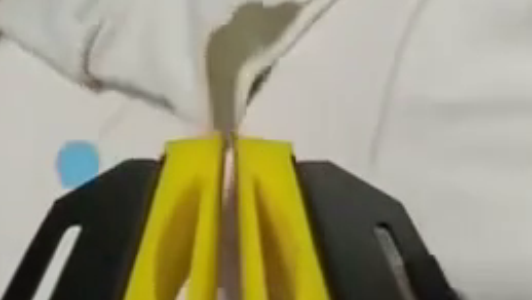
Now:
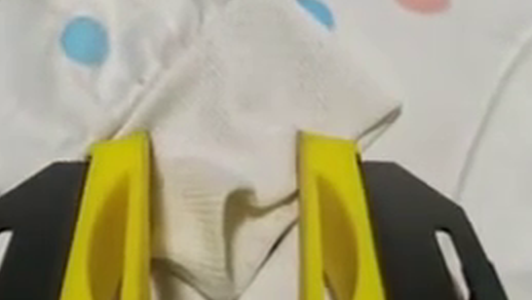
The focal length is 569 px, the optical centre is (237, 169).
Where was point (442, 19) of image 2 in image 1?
out of view
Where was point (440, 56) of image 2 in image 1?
out of view
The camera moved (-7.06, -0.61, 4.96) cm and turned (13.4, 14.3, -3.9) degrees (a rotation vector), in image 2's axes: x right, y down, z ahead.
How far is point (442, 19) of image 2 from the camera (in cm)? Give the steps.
Same point in image 1: out of view, so can't triangulate
Depth ≈ 24.5 cm
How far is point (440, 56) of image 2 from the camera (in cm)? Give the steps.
Same point in image 1: out of view, so can't triangulate
Depth ≈ 23.6 cm
